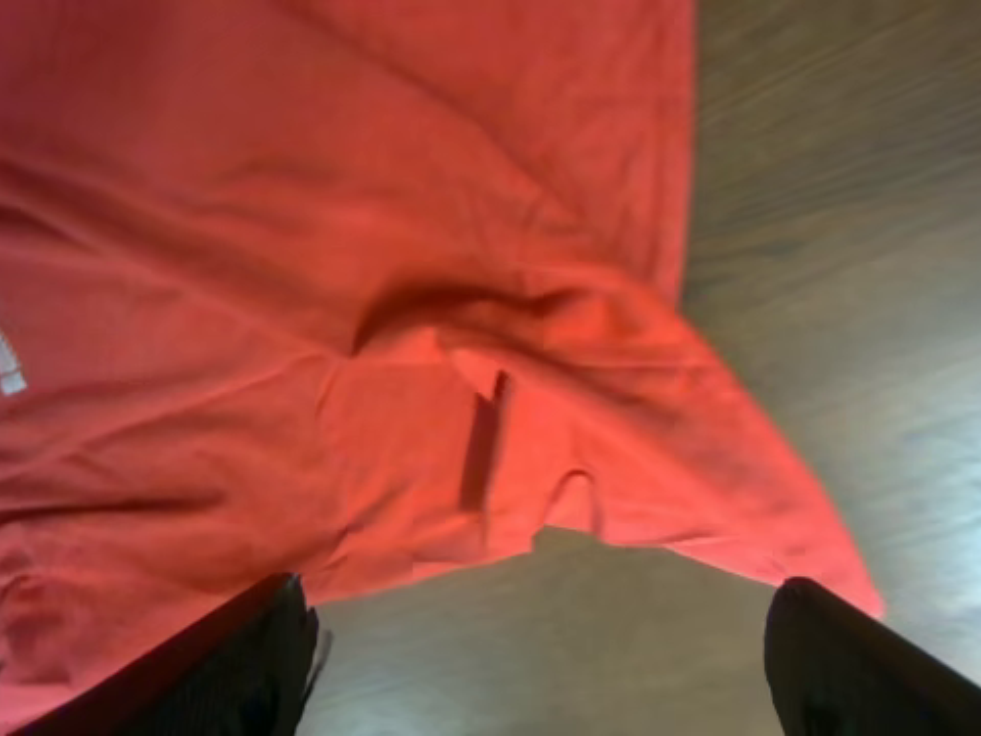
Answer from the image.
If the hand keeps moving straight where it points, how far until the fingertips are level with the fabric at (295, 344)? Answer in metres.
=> 0.258 meters along the approach axis.
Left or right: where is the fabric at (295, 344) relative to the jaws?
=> Left, as far as I can tell.
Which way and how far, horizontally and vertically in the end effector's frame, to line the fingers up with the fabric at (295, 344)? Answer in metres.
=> Go 0.133 meters to the left and 0.067 meters down.
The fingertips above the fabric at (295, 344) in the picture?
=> No.
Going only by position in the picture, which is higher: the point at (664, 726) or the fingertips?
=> The fingertips are higher in the picture.
